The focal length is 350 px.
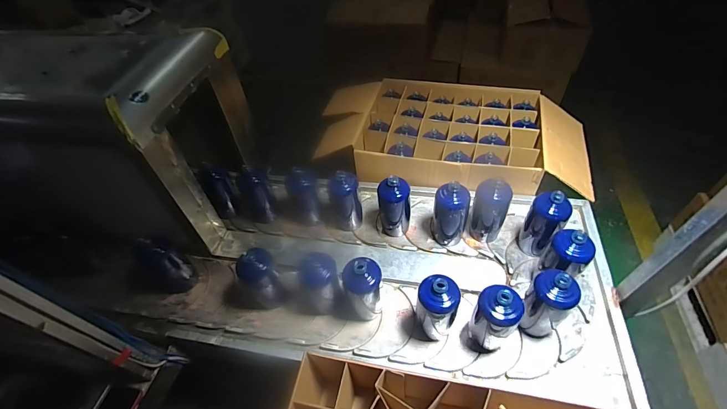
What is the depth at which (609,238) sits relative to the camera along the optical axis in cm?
176.3

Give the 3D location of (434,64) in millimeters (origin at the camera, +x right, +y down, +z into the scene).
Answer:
(383, -755, 1869)

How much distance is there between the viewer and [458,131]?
107.2 centimetres

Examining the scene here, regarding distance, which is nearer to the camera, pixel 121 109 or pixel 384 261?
pixel 121 109

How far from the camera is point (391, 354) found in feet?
2.431

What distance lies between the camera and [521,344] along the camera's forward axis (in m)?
0.745

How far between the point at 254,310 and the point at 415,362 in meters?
0.410

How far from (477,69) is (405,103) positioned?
89.0 cm

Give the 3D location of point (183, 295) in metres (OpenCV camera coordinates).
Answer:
(-0.455, 0.230, 0.878)

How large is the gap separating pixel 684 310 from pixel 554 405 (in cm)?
127.9

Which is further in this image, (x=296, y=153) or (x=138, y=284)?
(x=296, y=153)

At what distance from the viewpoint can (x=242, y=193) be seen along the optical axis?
97.6cm

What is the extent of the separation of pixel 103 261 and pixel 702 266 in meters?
1.437

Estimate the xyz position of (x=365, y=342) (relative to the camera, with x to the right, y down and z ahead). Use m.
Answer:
(0.004, 0.305, 0.769)

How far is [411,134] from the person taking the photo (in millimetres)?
1083

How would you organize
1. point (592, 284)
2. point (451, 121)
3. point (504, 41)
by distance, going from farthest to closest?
point (504, 41) → point (451, 121) → point (592, 284)

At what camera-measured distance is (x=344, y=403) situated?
714 millimetres

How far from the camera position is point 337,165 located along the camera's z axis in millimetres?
1091

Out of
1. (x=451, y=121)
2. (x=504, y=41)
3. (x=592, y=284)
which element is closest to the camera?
(x=592, y=284)

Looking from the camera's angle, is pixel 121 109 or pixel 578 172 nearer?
pixel 121 109

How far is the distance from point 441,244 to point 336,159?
419 millimetres

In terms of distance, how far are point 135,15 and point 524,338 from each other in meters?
1.405

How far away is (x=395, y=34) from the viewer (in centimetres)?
171.3
